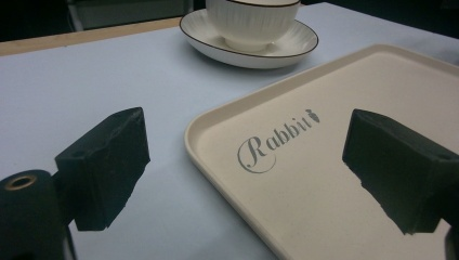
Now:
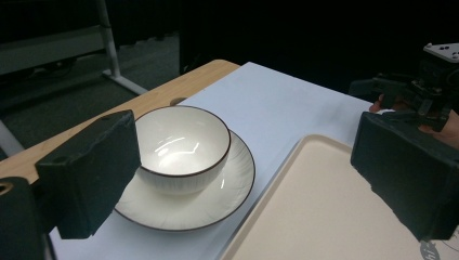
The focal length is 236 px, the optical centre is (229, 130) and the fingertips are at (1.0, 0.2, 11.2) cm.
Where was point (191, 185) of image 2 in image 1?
[258, 20]
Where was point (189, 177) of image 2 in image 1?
[258, 7]
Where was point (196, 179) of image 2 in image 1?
[264, 12]
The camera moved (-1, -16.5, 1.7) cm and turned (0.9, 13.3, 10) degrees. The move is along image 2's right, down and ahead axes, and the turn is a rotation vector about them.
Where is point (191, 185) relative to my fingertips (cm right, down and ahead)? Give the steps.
Match in image 1: (258, 20)
Lens distortion: small
Corrected for the turn = (258, 20) rotated by (-0.9, -13.3, -10) degrees = (184, 25)
Disparity in y = 25 - 185 = -160 px
Pixels from centre = 25 - 130 = -105 px
Depth = (focal length × move down - pixels from centre × move ahead) / disparity = (236 × (-16.5) - (-105) × 1.7) / (-160) = (-3894 - (-178.5)) / (-160) = -3715.5 / (-160) = 23.2 cm
Right of the camera = (x - centre x) × depth / focal length = (191 - 229) × 23.2 / 236 = -3.7 cm
Down from the camera = (y - centre y) × depth / focal length = (185 - 130) × 23.2 / 236 = 5.4 cm
From the fingertips = (right, down, depth) - fingertips = (-3.7, 5.4, 23.2) - (1.0, 0.2, 11.2) = (-4.7, 5.2, 12.0) cm
Is that point where the fingertips would close? no
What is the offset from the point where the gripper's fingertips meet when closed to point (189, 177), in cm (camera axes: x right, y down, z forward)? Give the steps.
Match in image 1: (258, 7)
Lens distortion: small
Corrected for the turn = (258, 7) rotated by (-0.9, -13.3, -10) degrees = (182, 12)
Disparity in y = 12 - 177 = -165 px
Pixels from centre = 12 - 130 = -118 px
Depth = (focal length × move down - pixels from centre × move ahead) / disparity = (236 × (-16.5) - (-118) × 1.7) / (-165) = (-3894 - (-200.6)) / (-165) = -3693.4 / (-165) = 22.4 cm
Right of the camera = (x - centre x) × depth / focal length = (189 - 229) × 22.4 / 236 = -3.8 cm
Down from the camera = (y - centre y) × depth / focal length = (177 - 130) × 22.4 / 236 = 4.5 cm
From the fingertips = (right, down, depth) - fingertips = (-3.8, 4.5, 22.4) - (1.0, 0.2, 11.2) = (-4.8, 4.3, 11.2) cm
Is that point where the fingertips would close? no
